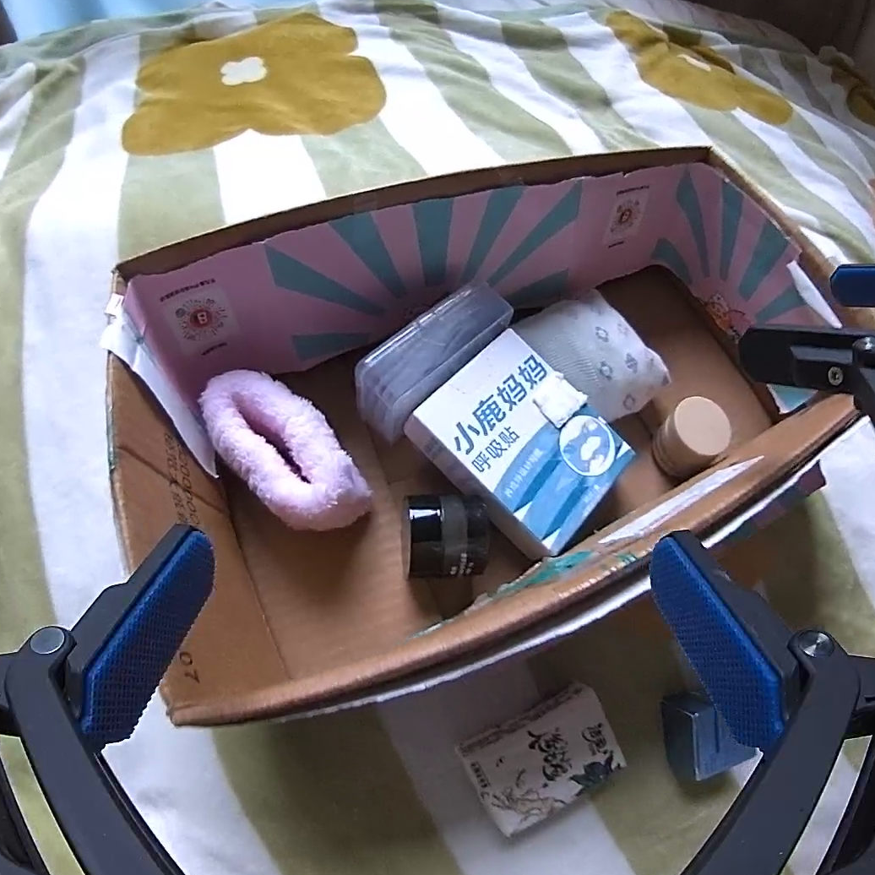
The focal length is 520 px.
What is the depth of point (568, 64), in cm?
51.1
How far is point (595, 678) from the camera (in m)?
0.205
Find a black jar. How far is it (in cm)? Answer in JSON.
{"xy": [447, 535], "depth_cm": 19.8}
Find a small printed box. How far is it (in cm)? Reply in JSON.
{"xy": [544, 759], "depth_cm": 16.9}
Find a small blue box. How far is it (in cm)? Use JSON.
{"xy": [696, 742], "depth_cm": 16.9}
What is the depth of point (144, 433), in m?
0.163
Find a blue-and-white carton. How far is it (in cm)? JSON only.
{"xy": [523, 451], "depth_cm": 21.7}
